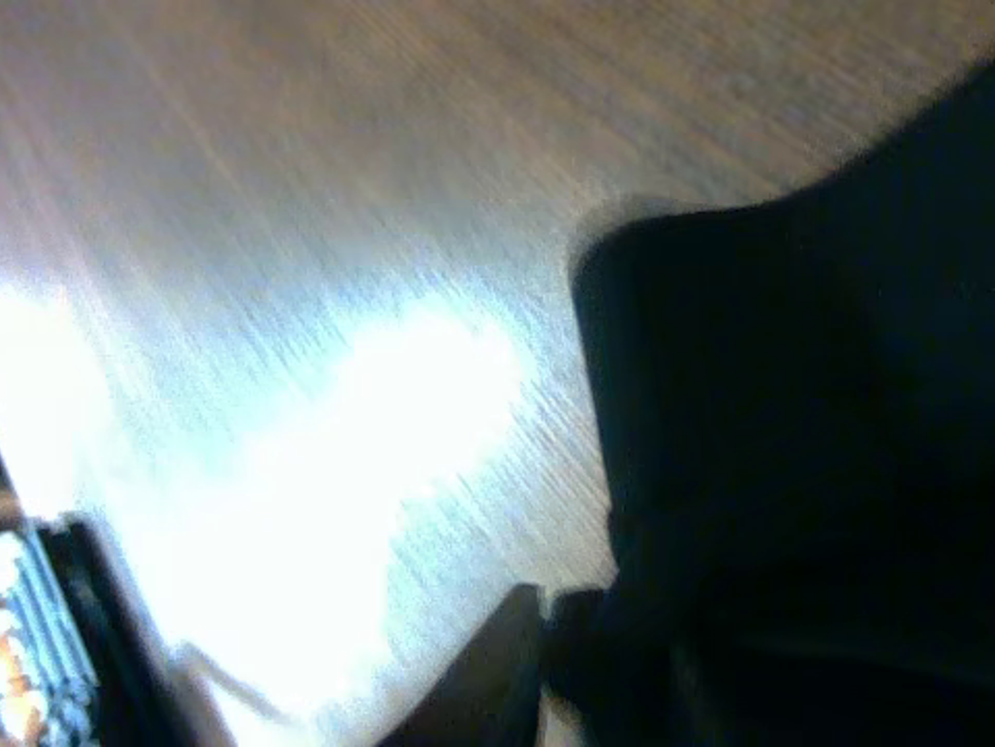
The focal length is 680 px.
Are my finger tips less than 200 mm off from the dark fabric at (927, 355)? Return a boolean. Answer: True
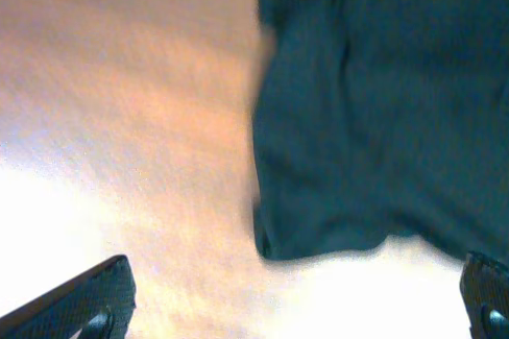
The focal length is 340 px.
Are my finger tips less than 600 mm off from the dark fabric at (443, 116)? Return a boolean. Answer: True
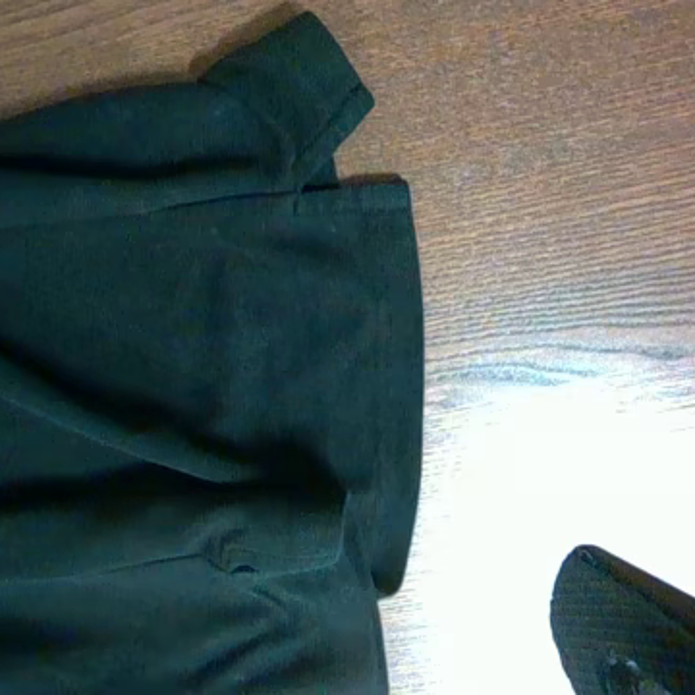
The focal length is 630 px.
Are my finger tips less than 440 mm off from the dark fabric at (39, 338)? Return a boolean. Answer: True
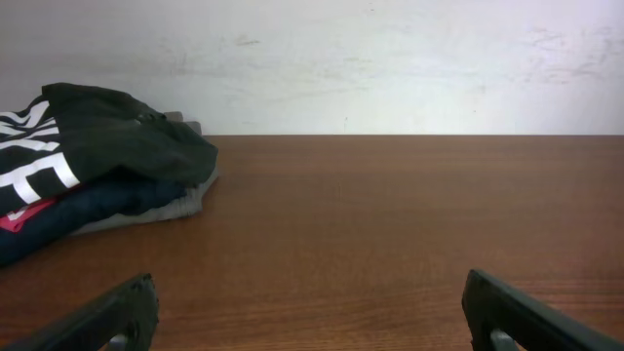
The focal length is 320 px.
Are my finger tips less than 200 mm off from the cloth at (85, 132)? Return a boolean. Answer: False
